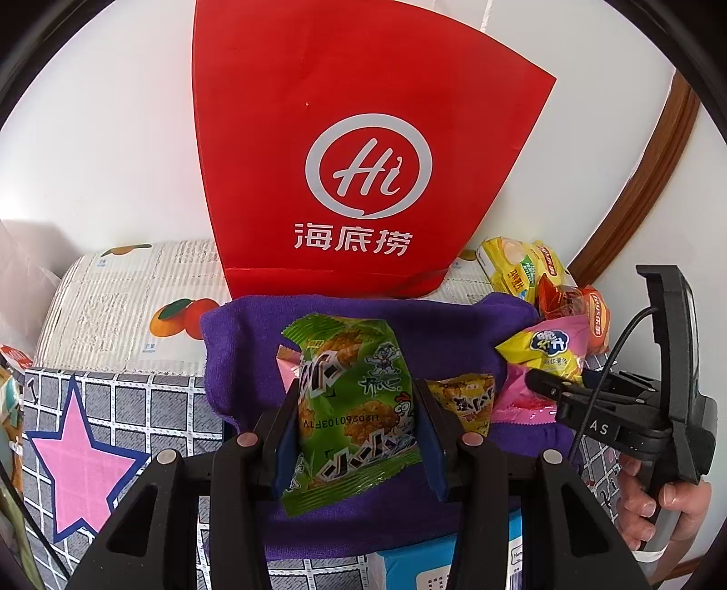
How far from the spot at (266, 149) is the red paper bag at (359, 150)? Answer in centimetres. Return JSON.
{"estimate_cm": 5.8}
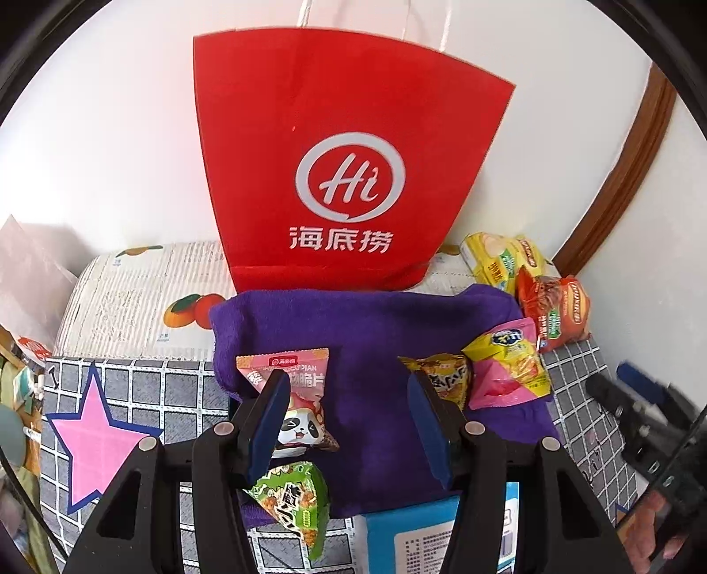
How far from the pink-yellow packet at (513, 362) is the brown-yellow packet at (442, 375)? Answer in centimetres. Return JSON.
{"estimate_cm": 8.6}
